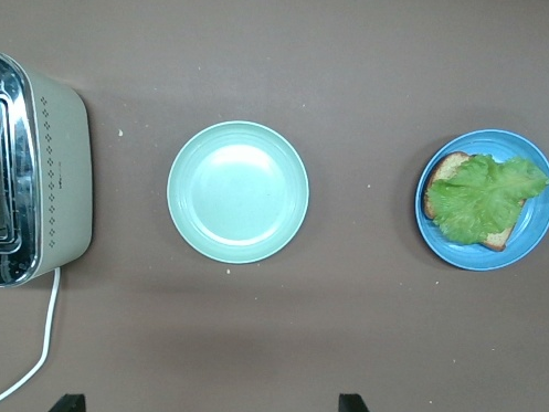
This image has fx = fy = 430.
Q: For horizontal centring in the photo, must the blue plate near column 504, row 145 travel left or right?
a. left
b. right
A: a
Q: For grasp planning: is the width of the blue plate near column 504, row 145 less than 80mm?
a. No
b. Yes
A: a
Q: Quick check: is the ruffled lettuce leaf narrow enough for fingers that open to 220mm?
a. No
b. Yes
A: b
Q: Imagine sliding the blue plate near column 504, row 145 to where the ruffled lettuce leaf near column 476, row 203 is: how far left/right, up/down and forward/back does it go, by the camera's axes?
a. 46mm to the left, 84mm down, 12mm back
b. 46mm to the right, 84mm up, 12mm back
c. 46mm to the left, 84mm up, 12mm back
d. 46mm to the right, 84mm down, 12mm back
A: a
